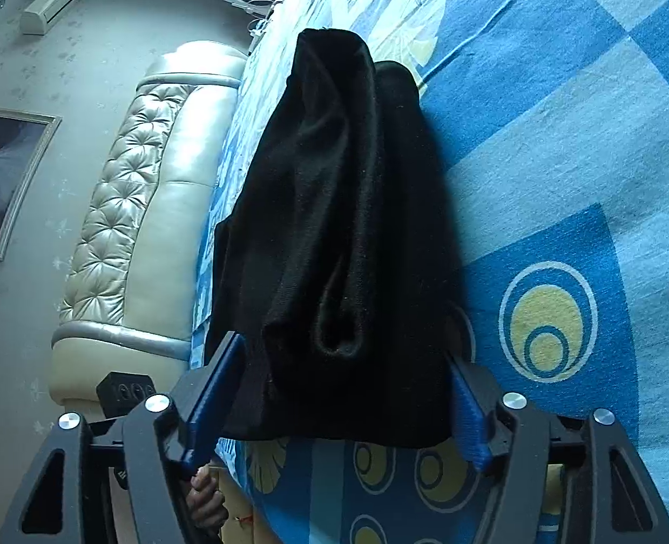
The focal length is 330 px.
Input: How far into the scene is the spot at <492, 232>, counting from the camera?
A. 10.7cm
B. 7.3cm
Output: A
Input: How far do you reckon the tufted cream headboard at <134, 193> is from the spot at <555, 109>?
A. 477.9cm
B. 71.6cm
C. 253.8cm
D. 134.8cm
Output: D
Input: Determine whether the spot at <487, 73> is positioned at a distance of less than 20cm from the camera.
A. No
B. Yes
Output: B
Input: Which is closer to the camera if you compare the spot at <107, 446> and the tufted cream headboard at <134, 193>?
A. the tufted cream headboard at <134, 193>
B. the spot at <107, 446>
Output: B
